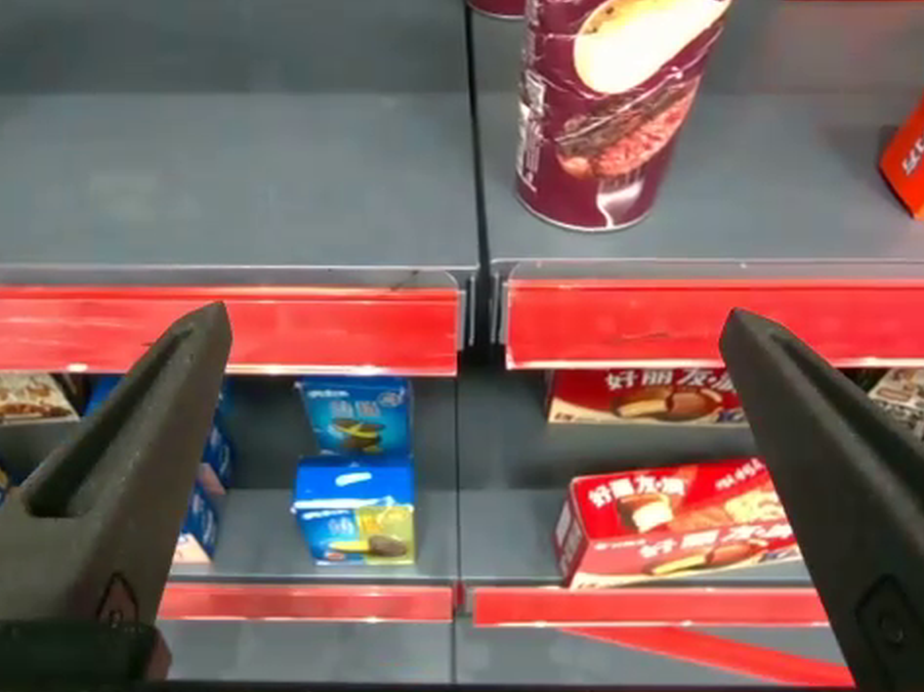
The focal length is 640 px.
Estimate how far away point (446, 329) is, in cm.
29.2
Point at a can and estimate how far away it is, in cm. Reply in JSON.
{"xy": [618, 45], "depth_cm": 23.0}
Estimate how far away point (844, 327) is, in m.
0.27
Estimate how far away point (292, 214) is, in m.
0.31
